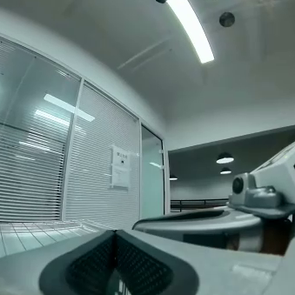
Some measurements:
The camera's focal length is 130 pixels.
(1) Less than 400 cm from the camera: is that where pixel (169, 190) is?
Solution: Yep.
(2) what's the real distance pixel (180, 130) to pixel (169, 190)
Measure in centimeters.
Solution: About 121 cm.
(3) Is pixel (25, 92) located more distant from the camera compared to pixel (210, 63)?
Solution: Nope.
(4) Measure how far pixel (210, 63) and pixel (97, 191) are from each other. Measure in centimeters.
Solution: About 297 cm.
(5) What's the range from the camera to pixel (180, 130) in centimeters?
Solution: About 280 cm.
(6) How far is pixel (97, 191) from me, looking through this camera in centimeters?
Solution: About 111 cm.
